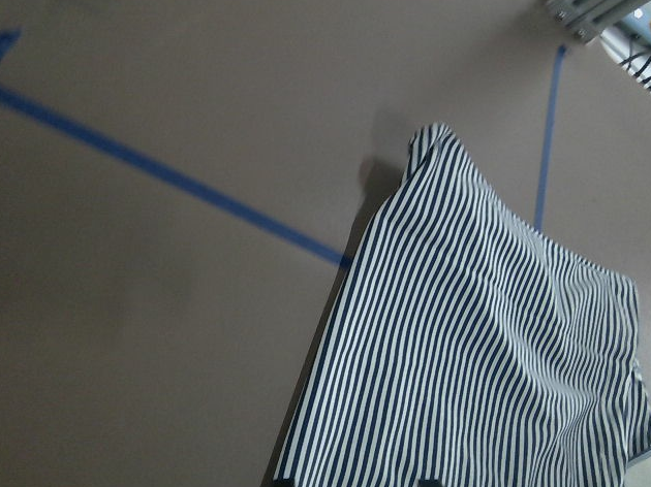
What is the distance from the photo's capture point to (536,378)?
0.380m

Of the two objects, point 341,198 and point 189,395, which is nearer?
point 189,395

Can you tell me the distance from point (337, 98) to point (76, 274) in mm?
213

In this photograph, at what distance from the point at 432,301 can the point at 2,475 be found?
0.261m

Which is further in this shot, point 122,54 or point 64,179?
point 122,54

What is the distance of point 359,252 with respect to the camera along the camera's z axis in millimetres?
324

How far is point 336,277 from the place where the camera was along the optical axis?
12.41 inches

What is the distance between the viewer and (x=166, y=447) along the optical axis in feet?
0.801

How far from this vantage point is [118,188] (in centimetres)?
26.3

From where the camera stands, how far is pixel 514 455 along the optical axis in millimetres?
349

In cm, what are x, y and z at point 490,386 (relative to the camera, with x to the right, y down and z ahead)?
(12.1, 10.5, 35.3)

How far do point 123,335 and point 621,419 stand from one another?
0.410 meters

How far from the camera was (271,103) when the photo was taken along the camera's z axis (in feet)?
1.065

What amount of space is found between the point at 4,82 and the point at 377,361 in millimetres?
265

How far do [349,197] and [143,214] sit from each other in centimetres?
13.8

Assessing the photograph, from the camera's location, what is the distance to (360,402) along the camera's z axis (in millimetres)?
301

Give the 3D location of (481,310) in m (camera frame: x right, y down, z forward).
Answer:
(0.114, 0.049, 0.353)

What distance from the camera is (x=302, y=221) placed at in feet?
1.027

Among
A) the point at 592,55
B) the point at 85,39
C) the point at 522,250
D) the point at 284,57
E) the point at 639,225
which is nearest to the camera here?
the point at 85,39

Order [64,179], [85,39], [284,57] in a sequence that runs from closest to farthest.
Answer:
1. [64,179]
2. [85,39]
3. [284,57]

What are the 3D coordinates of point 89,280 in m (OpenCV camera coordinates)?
(-0.121, 0.019, 0.246)

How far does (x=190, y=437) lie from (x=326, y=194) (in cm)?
17.1

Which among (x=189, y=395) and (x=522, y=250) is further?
(x=522, y=250)
